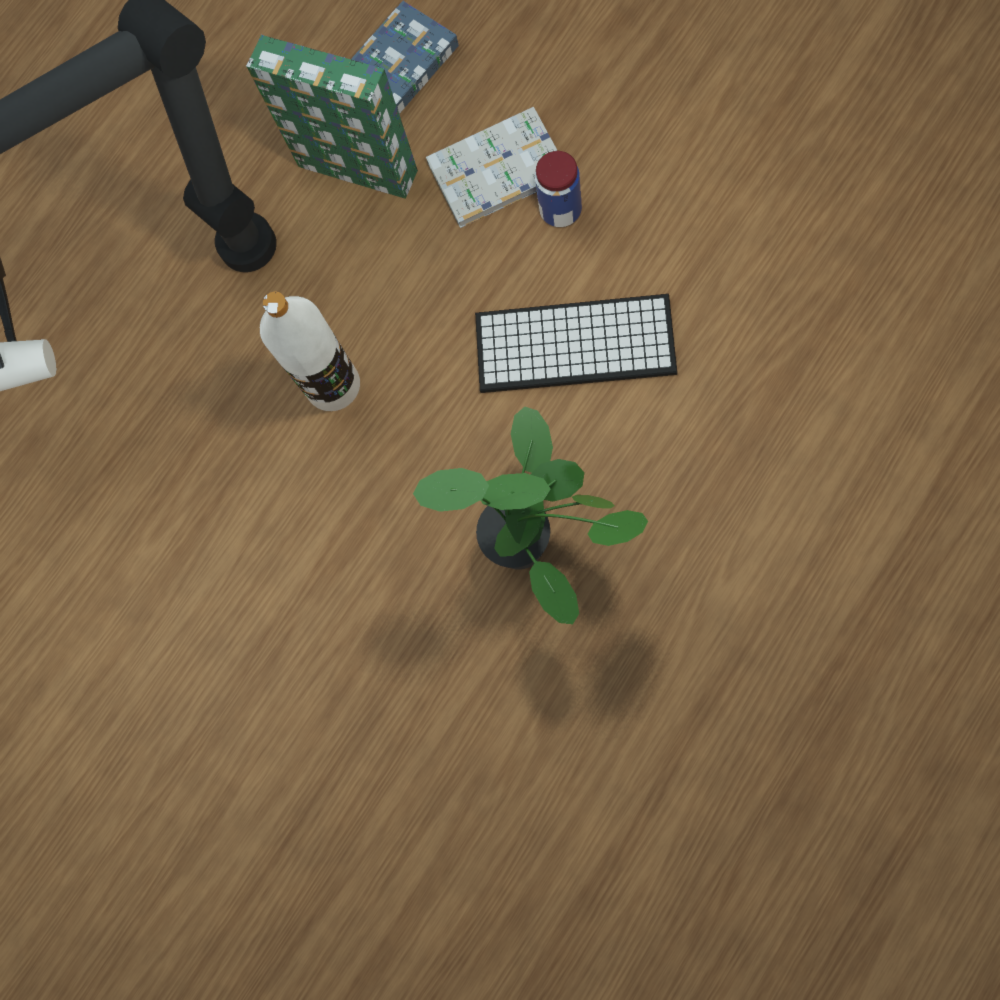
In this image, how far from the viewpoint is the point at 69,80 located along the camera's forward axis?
4.650ft

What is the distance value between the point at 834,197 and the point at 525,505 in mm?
762

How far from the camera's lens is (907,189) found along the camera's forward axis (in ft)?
5.82

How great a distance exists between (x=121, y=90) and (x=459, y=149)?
2.014 ft

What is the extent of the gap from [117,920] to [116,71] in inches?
45.17

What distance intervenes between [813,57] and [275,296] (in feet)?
3.22

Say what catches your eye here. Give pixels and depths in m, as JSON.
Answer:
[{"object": "bottle", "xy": [309, 351], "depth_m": 1.564}, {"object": "book", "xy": [491, 166], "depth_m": 1.838}]

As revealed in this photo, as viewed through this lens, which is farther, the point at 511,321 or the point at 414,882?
the point at 511,321

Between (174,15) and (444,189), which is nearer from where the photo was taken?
(174,15)

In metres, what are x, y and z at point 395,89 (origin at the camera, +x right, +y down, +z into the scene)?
(-0.172, -0.675, 1.880)

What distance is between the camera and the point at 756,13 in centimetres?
187.8

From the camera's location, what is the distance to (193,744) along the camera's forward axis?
1.67 metres

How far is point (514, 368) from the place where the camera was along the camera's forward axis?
1749 mm

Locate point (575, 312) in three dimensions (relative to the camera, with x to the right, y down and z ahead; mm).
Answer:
(116, -289, 1762)

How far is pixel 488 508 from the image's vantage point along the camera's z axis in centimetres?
161.8

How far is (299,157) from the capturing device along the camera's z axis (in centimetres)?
185.9

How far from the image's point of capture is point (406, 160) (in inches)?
71.13

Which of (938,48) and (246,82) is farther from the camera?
(246,82)
